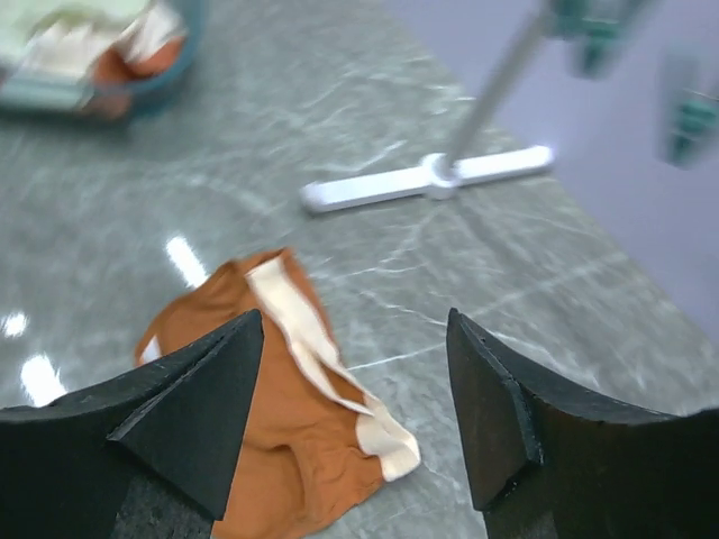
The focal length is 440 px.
(1) Tell me how far into the scene point [619, 116] sits, measured from the camera.
Solution: 55.2 centimetres or so.
(2) Find the distance between the underwear at [263, 392] and the camera.
Solution: Estimated at 42.2 centimetres.
(3) which is deeper point [90, 494] or point [688, 259]
Solution: Point [688, 259], by depth.
(4) Which is further into the scene, point [503, 145] or point [281, 288]?
Solution: Point [503, 145] lies farther out.
(5) Using depth, how far is the underwear at [263, 392] from point [688, 259]?
Solution: Roughly 55.3 centimetres in a straight line.
(6) So how far is point [474, 156] from point [448, 142]?
Solution: Straight line: 4.3 centimetres.
